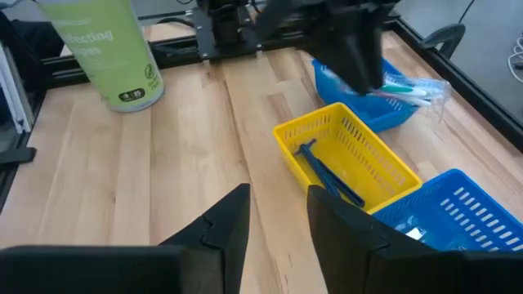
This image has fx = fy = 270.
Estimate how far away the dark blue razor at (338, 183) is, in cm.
34.7
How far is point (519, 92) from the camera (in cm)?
164.2
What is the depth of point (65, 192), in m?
0.361
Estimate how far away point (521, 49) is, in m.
1.885
